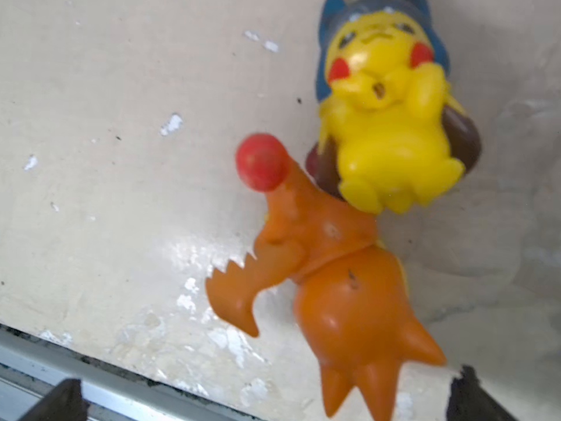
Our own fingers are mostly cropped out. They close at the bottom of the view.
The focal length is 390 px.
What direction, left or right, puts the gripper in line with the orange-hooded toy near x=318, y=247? right
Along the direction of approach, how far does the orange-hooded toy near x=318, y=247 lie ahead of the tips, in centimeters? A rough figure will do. approx. 4 centimeters
